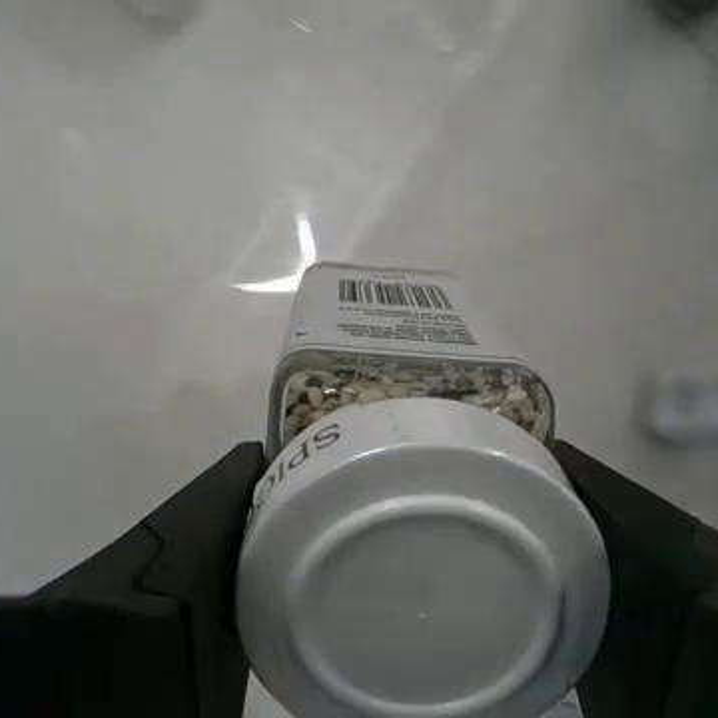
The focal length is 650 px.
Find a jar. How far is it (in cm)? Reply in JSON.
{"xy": [391, 340], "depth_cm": 10.2}
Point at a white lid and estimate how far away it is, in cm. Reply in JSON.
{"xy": [423, 561], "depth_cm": 7.3}
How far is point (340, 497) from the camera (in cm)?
7.2
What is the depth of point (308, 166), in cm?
36.1
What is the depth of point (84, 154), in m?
0.321
